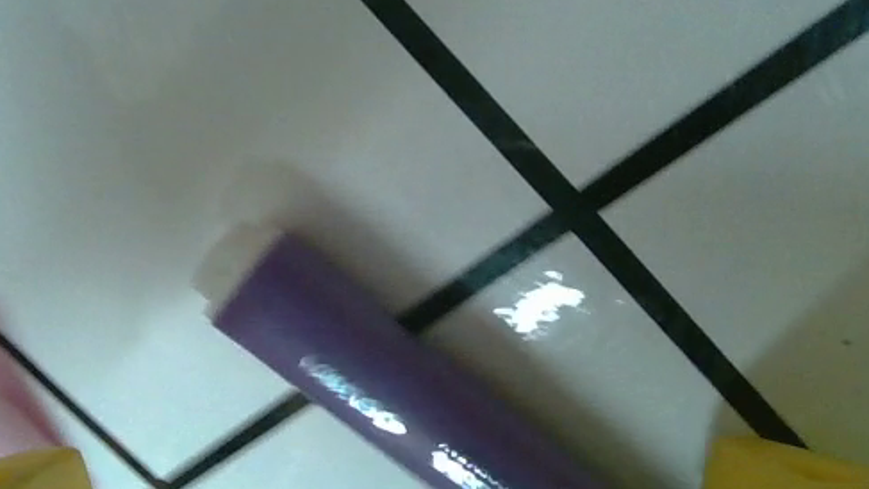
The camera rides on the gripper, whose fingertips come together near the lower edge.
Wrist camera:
The arm's lateral step to align the jaws with the purple pen @ 466,436 is 1.0 centimetres right.
The along-axis distance from the fingertips to the purple pen @ 466,436 works out to 0.6 centimetres.
